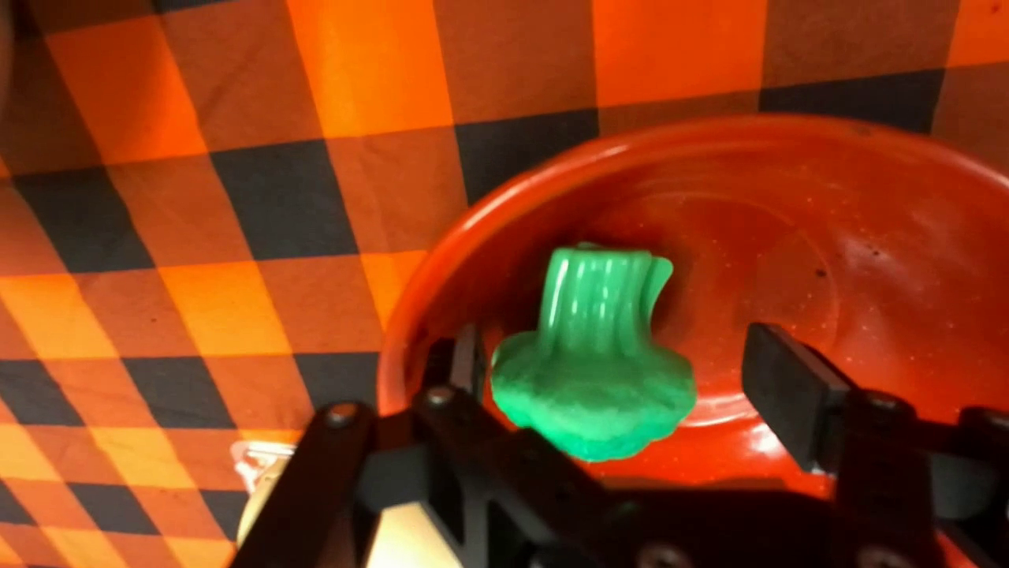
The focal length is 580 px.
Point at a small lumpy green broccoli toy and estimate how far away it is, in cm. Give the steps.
Location: (590, 385)
Edge pixels: (540, 312), (693, 403)
Span in the image = sqrt((693 - 540)^2 + (403 - 312)^2) = 178 px
Actual span ≈ 4.6 cm
Distance from the camera = focal length * actual span / span in the image = 580 * 4.6 / 178 = 15.0 cm
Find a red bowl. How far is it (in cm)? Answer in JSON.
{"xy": [824, 223], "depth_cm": 15.1}
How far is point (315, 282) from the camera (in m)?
0.20
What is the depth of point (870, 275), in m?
0.15
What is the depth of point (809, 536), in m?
0.09
